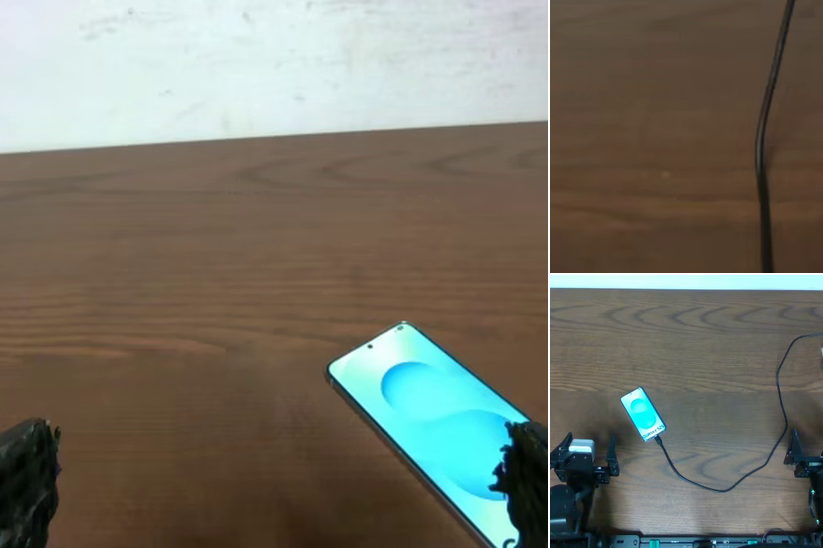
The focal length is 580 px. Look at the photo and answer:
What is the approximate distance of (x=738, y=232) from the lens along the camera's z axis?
328mm

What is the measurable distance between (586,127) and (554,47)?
135 millimetres

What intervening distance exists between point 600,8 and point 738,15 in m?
0.142

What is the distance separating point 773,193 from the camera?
0.346 metres

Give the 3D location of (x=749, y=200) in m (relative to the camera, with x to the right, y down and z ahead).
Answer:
(0.038, 0.037, 0.345)

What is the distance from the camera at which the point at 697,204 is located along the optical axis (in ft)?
1.148

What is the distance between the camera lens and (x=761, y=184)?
35.3 cm

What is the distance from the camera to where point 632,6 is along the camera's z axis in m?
0.581

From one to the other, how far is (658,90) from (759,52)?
0.091 m

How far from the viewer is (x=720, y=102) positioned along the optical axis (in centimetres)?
42.9

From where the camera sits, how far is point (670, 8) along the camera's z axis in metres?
0.566

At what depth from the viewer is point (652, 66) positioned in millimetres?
483

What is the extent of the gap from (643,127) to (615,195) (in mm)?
65

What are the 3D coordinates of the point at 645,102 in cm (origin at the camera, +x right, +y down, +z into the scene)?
(-2.9, -2.6, 44.2)

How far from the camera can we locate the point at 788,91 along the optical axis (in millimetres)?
427

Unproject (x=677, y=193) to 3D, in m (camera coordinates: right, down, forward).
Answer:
(-0.004, 0.034, 0.361)
